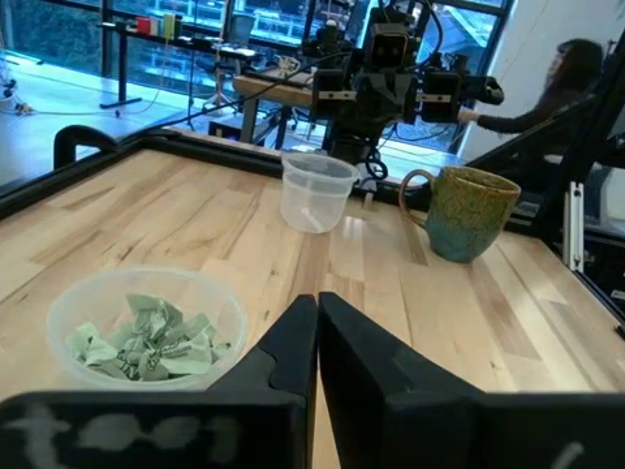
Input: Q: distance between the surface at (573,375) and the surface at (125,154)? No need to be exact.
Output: 68 centimetres
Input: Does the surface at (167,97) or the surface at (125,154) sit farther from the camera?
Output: The surface at (167,97)
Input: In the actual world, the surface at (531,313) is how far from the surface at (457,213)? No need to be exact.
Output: 15 centimetres
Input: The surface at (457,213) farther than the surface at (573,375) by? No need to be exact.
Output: 14 centimetres
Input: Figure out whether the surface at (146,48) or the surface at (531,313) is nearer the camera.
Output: The surface at (531,313)
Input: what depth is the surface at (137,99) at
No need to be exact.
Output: 488 centimetres
